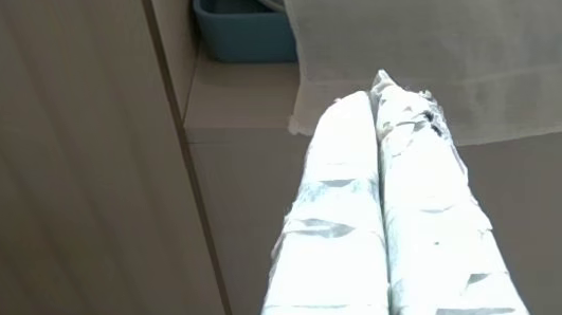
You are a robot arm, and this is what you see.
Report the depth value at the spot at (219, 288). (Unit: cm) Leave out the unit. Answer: 56.4
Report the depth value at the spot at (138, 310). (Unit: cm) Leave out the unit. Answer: 59.3
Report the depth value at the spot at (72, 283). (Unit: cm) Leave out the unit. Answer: 57.0
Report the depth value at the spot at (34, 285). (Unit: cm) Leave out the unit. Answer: 57.7
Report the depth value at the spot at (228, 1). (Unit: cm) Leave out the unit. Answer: 49.5
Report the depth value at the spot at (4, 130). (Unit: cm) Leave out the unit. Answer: 43.6
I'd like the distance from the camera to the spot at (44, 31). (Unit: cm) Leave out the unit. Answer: 37.5
